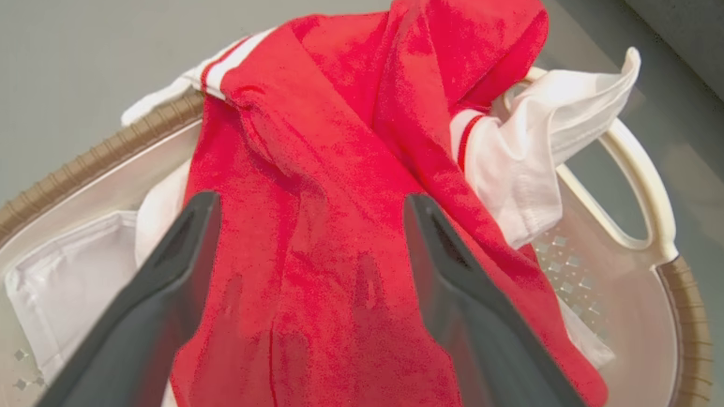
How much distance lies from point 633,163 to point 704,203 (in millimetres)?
288

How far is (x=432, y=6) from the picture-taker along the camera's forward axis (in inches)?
8.09

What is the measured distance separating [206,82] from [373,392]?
144 millimetres

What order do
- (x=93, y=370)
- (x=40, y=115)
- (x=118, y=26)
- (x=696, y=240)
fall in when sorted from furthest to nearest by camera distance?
(x=696, y=240), (x=118, y=26), (x=40, y=115), (x=93, y=370)

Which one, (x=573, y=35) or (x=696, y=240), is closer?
(x=696, y=240)

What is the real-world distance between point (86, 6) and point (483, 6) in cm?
34.9

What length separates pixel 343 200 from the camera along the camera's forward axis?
0.183 meters

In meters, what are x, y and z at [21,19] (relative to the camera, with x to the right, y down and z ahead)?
(-0.301, -0.164, 0.358)

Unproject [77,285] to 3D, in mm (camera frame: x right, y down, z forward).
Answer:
(-144, 42, 217)

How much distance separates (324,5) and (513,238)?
11.86 inches

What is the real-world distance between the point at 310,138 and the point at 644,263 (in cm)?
16.7

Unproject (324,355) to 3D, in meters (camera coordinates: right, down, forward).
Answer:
(-0.014, 0.057, 0.175)

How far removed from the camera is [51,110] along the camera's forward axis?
1.119ft

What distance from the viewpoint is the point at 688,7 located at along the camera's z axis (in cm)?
36.7

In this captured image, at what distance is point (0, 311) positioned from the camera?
0.183 m

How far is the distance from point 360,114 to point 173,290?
0.468 ft

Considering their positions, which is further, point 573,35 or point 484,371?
point 573,35

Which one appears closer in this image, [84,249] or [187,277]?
[187,277]

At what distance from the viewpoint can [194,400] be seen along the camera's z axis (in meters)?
0.203

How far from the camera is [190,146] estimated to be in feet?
0.743

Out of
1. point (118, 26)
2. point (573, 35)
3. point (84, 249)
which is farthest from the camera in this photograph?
point (573, 35)

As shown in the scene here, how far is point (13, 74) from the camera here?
34.3 cm

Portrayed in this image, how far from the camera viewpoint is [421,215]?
10.0 cm
